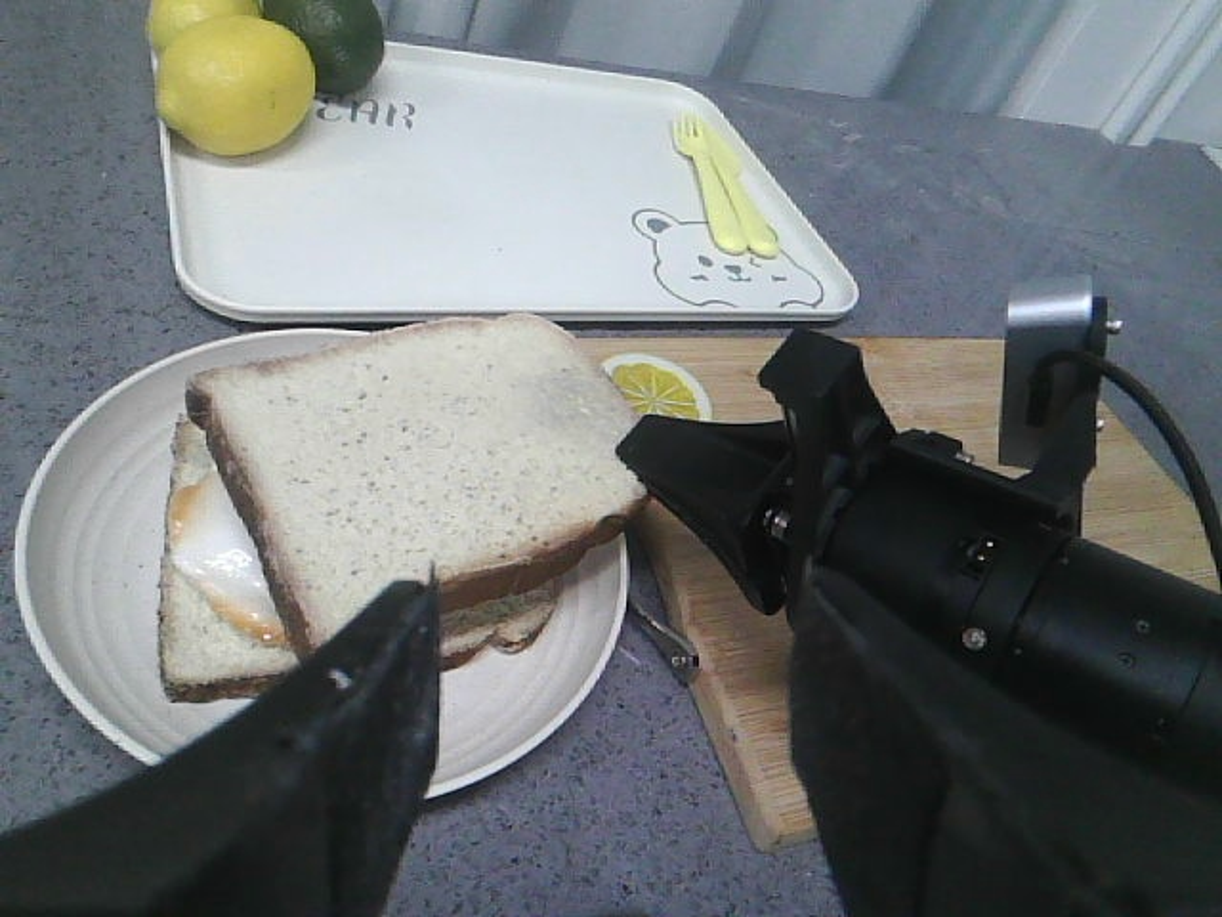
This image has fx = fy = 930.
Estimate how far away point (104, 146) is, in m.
0.466
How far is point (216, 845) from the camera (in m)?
0.065
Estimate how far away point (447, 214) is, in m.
0.510
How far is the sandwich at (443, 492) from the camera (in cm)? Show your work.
Actual span ~ 15.0 cm
Opposite edges: (166, 532), (625, 467)
Span in the image = sqrt((625 - 166)**2 + (532 - 467)**2) = 464 px
Distance from the camera = focal length * actual span / span in the image = 930 * 15.0 / 464 = 30.1 cm
